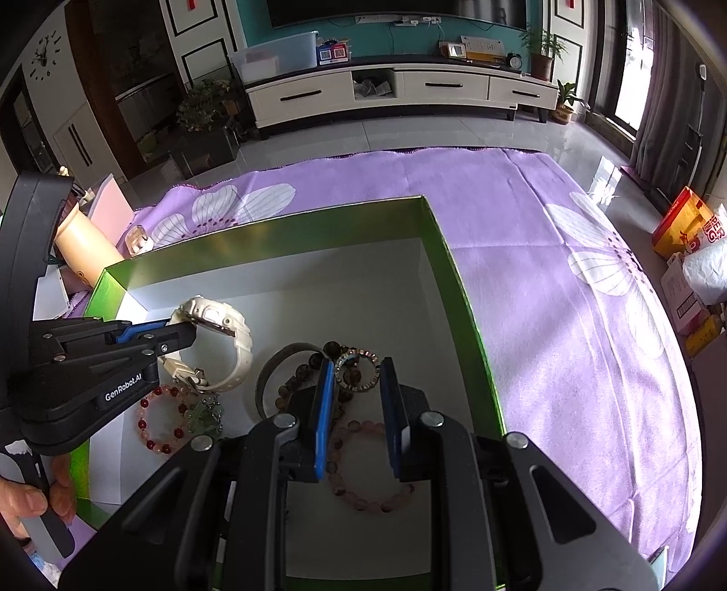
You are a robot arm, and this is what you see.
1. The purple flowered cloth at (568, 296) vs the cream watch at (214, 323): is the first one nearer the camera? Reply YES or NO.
NO
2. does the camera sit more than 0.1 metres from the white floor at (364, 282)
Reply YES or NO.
YES
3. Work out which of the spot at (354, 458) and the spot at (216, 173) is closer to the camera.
the spot at (354, 458)
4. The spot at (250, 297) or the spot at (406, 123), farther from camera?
the spot at (406, 123)
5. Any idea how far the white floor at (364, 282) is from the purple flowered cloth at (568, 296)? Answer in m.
0.177 metres
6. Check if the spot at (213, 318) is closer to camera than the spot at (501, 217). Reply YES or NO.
YES
